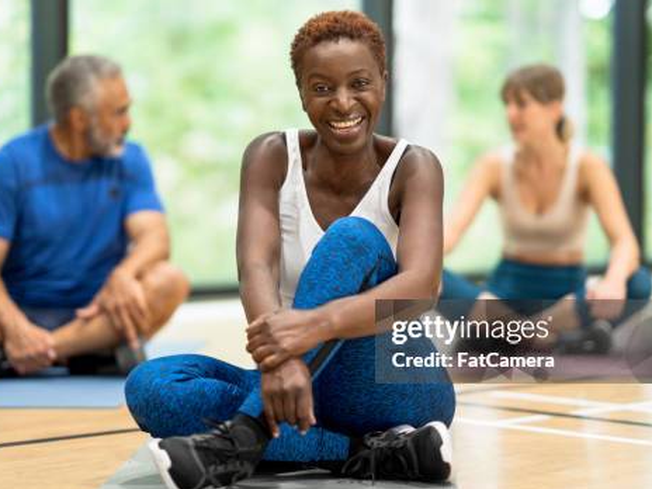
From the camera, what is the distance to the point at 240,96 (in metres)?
6.21

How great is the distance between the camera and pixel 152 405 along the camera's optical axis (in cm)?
239

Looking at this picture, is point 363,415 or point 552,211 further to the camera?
point 552,211

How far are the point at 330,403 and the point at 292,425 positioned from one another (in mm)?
203

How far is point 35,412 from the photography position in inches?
130

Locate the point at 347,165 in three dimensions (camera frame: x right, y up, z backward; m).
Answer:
(0.04, 0.14, -2.53)

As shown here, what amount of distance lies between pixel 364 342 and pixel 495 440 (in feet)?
2.26

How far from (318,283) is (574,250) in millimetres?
2339

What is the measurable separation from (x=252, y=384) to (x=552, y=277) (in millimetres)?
2156

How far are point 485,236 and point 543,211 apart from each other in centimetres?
242

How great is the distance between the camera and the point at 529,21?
696cm

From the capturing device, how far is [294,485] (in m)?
2.36

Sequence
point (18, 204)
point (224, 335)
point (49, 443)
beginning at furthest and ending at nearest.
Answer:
point (224, 335), point (18, 204), point (49, 443)

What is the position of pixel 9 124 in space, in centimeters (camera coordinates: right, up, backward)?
(-124, 47, -563)

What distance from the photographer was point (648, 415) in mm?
3248

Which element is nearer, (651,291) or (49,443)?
(49,443)

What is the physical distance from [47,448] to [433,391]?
83 centimetres

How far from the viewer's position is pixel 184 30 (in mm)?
6070

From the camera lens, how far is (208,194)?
614cm

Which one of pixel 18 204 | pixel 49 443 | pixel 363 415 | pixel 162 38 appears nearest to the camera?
pixel 363 415

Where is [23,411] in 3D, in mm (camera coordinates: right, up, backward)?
(-697, -383, -3322)

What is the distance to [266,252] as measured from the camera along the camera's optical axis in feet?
8.03

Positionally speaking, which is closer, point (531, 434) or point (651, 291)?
point (531, 434)
